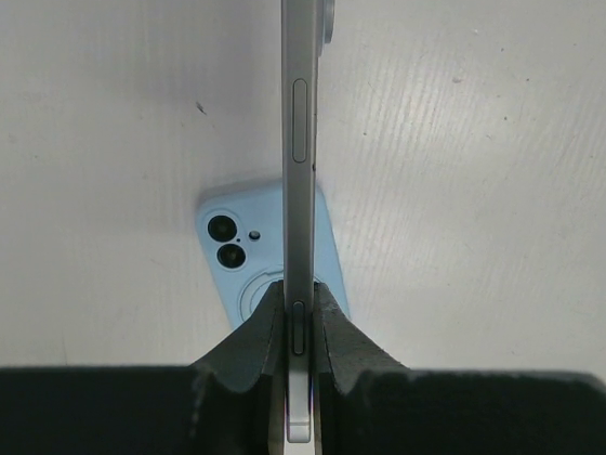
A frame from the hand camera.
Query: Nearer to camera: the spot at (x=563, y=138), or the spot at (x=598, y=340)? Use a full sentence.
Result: The nearer to the camera, of the spot at (x=563, y=138) and the spot at (x=598, y=340), is the spot at (x=563, y=138).
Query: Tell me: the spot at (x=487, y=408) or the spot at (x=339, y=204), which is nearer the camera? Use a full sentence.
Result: When the spot at (x=487, y=408) and the spot at (x=339, y=204) are compared by distance to the camera, the closer is the spot at (x=487, y=408).
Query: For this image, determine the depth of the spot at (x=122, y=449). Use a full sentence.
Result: In camera coordinates, the spot at (x=122, y=449) has a depth of 3.0cm.
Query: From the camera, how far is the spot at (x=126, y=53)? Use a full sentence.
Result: The image puts the spot at (x=126, y=53) at a depth of 21.3cm.
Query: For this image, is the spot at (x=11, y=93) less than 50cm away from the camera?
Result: Yes.
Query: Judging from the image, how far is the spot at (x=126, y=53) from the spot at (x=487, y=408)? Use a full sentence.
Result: A string stretched from the spot at (x=126, y=53) to the spot at (x=487, y=408) would measure 23.1cm.
